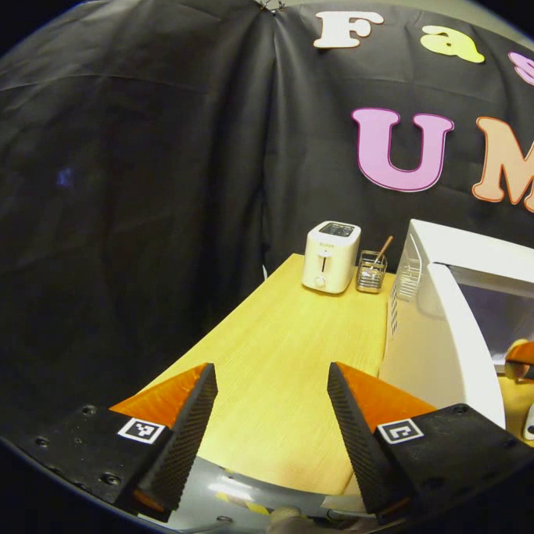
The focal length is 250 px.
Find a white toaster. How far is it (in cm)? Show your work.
Position in the image: (331, 256)
Edges: (304, 252), (353, 261)
Apparent size = sqrt((353 - 304)^2 + (261 - 252)^2) = 50 px
Actual size: about 12.9 cm
Distance = focal length * actual size / apparent size = 250 * 12.9 / 50 = 64.5 cm
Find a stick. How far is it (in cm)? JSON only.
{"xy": [386, 245], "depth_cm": 72.7}
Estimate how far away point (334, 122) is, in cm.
70.1
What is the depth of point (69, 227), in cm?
34.4
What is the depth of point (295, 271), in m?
0.764
